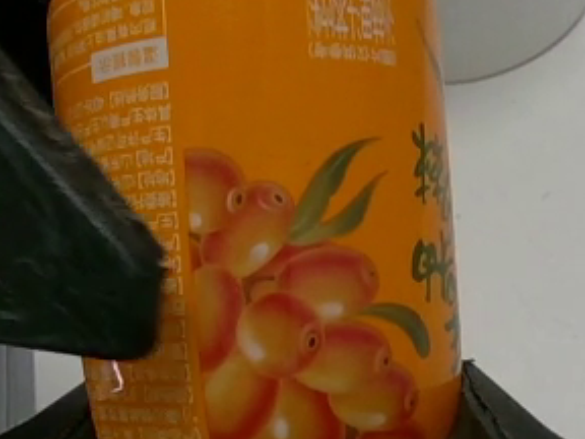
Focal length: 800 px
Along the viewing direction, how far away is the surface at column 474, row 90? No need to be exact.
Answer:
55 centimeters
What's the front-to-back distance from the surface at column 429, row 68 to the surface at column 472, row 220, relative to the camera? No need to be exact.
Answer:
35 centimeters
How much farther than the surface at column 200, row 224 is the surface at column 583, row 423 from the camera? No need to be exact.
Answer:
25 centimeters
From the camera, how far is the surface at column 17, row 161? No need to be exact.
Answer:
10 centimeters
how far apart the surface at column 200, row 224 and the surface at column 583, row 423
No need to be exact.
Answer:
31 centimeters
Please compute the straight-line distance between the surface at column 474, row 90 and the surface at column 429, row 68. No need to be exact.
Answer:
44 centimeters
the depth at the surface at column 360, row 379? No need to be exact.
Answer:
11 centimeters
